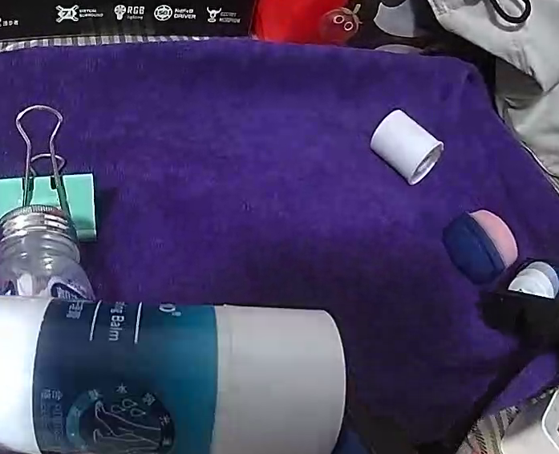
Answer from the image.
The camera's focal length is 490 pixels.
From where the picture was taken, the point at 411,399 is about 0.182m away.
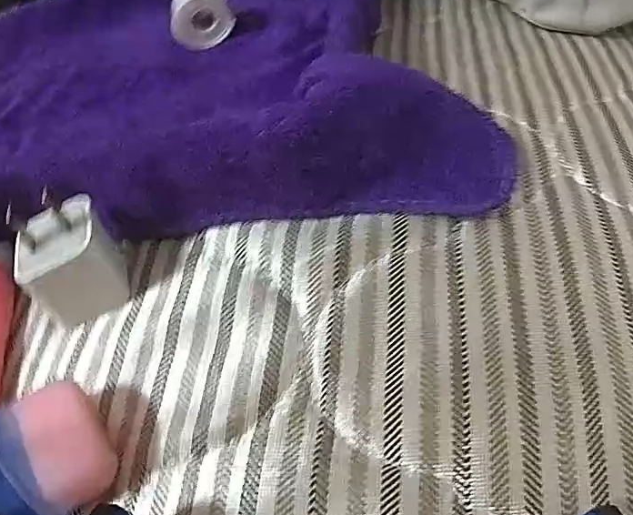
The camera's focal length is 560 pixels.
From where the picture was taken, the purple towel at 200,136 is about 0.151m away.
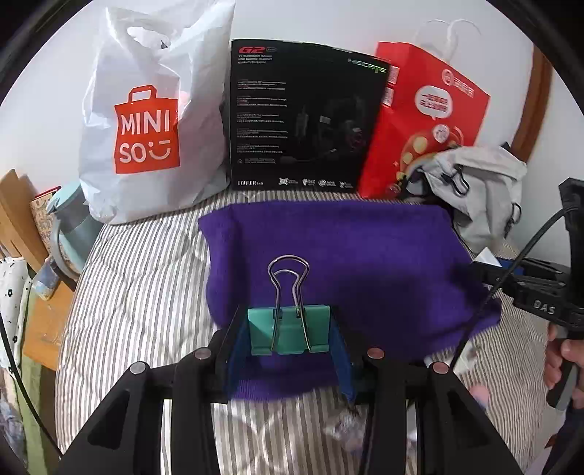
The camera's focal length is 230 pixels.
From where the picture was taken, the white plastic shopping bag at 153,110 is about 0.163m away.
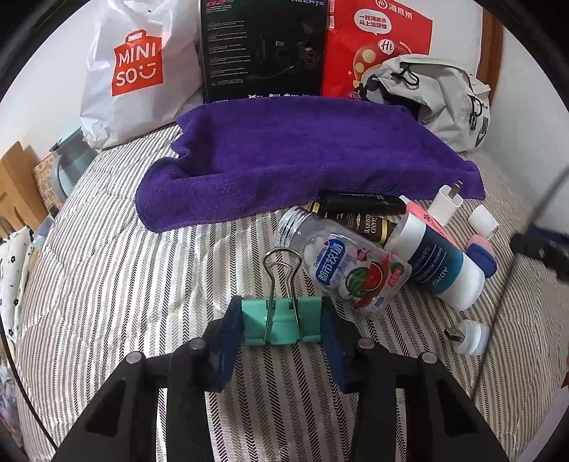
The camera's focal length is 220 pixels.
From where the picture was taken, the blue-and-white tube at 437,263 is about 0.105m away.
